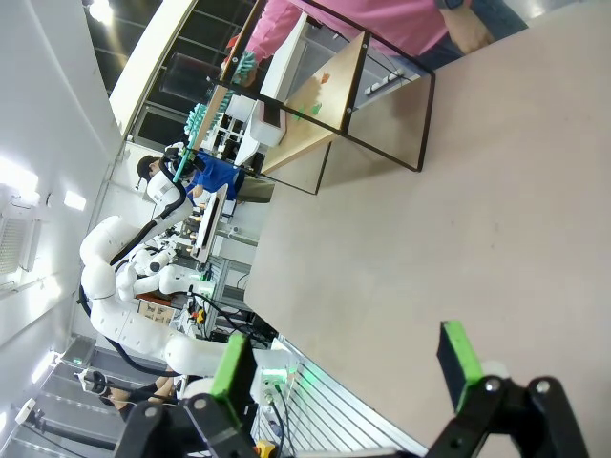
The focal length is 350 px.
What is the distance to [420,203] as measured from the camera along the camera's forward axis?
0.514m

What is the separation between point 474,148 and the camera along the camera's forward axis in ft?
1.420

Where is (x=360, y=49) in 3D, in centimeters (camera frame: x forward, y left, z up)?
(49.2, -9.8, 30.1)

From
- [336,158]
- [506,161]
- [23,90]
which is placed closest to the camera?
[506,161]

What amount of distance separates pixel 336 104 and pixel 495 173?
25.7 centimetres

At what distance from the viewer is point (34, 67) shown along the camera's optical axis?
1695mm

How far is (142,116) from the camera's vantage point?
4.546m

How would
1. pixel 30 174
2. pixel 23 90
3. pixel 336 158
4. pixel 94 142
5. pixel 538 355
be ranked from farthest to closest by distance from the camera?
pixel 94 142 → pixel 30 174 → pixel 23 90 → pixel 336 158 → pixel 538 355

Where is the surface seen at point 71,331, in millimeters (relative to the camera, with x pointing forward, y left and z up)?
(4740, 3756, -1549)

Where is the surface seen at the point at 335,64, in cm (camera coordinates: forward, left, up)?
(56.7, -6.6, 31.0)

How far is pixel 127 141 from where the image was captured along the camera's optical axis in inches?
182.35

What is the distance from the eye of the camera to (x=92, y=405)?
3.353 metres

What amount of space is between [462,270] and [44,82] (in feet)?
9.503

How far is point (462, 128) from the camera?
18.24 inches

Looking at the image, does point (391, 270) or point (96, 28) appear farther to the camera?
point (96, 28)

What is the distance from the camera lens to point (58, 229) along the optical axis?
3.499 m

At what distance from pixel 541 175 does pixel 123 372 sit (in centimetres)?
499.7

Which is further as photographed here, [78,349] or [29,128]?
[78,349]

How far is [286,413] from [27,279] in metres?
3.572

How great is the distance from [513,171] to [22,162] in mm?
3160

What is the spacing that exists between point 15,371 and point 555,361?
473.2cm

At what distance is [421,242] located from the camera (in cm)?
49.1

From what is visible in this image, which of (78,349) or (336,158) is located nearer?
(336,158)
